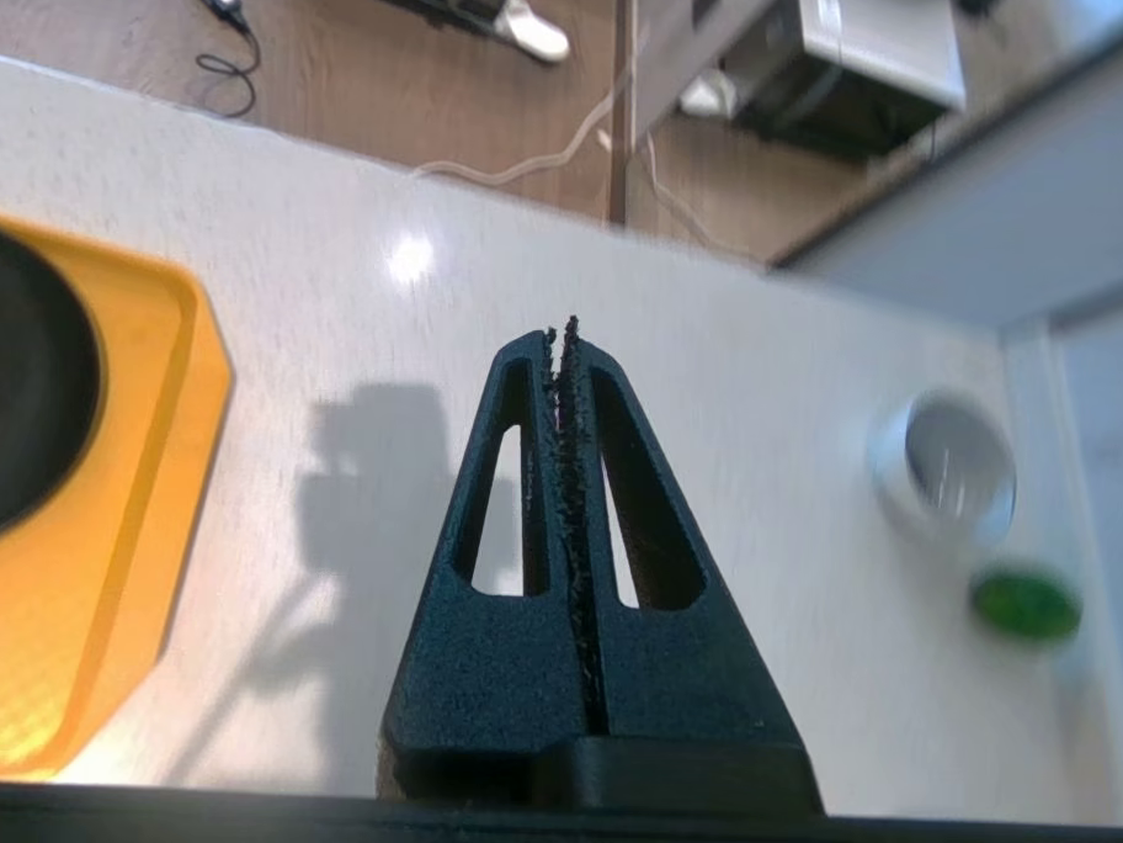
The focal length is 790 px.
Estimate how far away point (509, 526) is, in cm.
52.0
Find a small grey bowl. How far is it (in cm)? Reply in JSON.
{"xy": [947, 464], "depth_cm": 64.4}
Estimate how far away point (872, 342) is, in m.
0.677
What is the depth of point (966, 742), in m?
0.591
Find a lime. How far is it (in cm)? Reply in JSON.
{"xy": [1025, 605], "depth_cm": 60.4}
